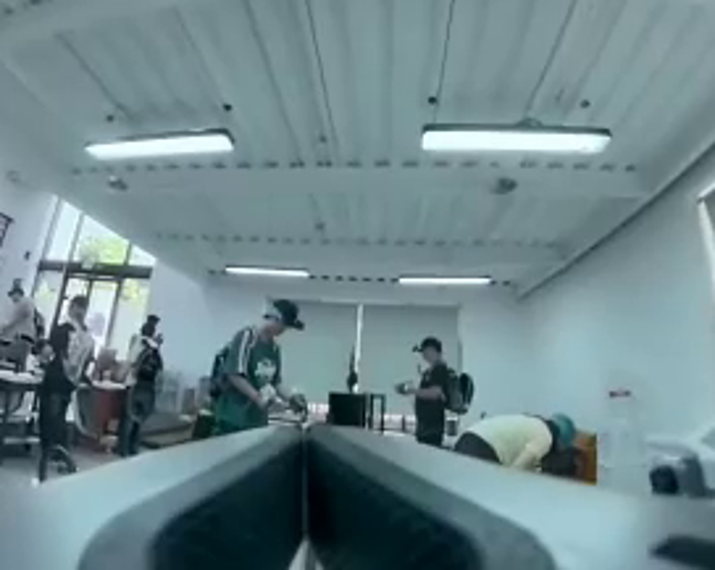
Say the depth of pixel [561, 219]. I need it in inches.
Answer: 155.6
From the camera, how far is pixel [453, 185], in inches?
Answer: 121.0
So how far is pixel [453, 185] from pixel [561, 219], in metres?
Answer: 1.636
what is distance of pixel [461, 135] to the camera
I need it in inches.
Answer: 85.7
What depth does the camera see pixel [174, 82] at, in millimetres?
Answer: 2163
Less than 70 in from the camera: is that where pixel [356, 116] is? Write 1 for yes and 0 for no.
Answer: 0
